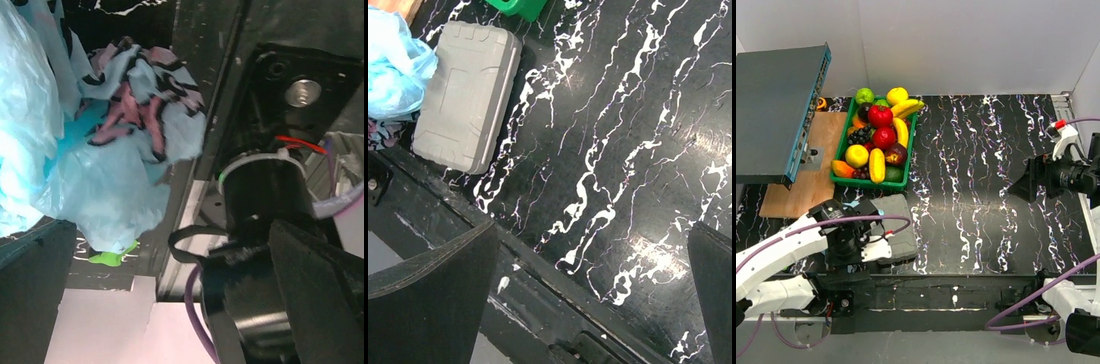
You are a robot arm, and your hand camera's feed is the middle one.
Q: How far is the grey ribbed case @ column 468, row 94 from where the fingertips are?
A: Around 36.6 centimetres to the grey ribbed case @ column 468, row 94.
